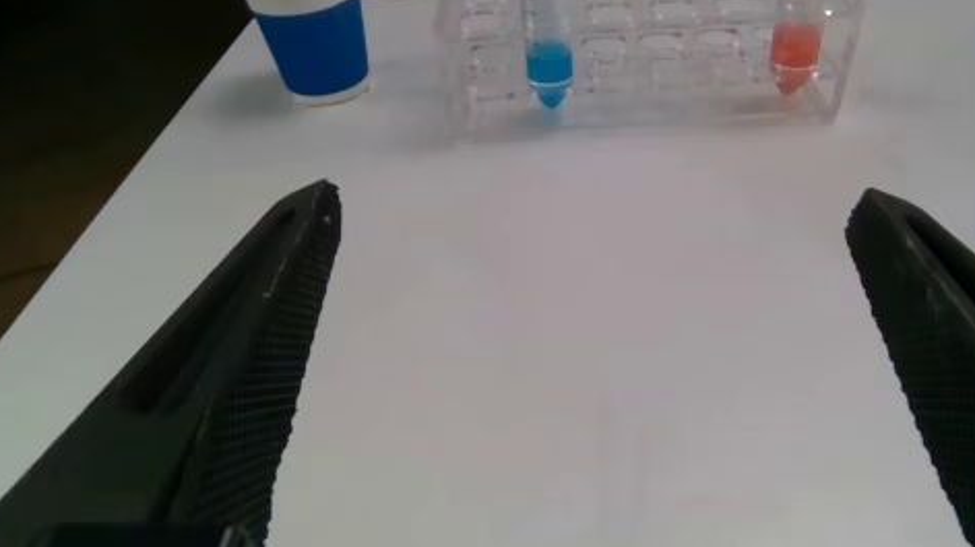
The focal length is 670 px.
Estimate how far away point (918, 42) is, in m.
0.474
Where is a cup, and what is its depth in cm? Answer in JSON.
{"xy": [321, 25], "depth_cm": 42.1}
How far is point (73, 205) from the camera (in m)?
1.739
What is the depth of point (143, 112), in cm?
208.1
